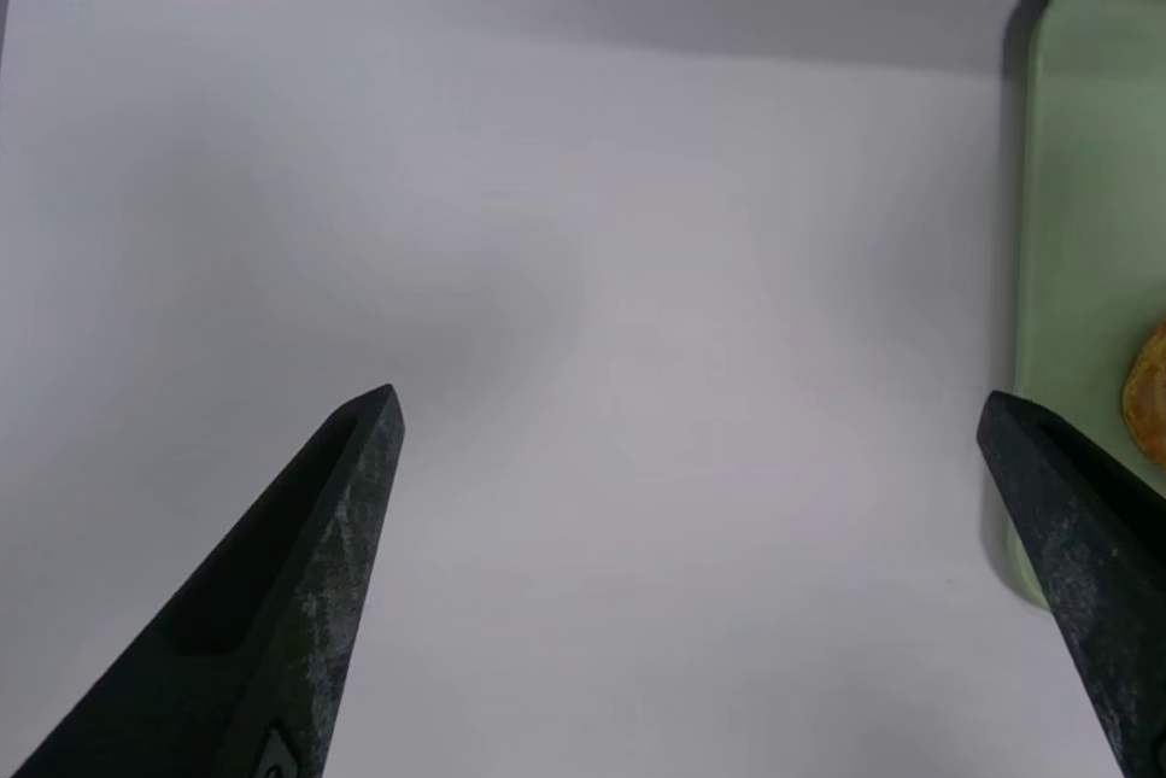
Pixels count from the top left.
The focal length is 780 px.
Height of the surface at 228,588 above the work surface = 0.23 m
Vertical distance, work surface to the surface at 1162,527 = 0.22 m
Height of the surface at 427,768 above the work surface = 0.00 m
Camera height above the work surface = 0.31 m
